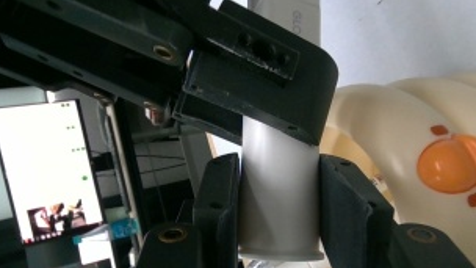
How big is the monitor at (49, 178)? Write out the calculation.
Real size ≈ 53.8 cm
Opposite edges: (33, 105), (62, 235)
Size in the image = √((62 − 33)² + (235 − 105)²) = 133 px
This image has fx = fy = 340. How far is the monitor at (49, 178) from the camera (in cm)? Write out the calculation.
Depth = focal length × real size / size in the image = 340 × 53.8 / 133 = 137.5 cm
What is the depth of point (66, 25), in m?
0.106
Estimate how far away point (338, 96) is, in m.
0.130
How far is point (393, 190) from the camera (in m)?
0.108
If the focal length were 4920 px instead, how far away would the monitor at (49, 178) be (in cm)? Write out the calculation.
Depth = focal length × real size / size in the image = 4920 × 53.8 / 133 = 1990.2 cm
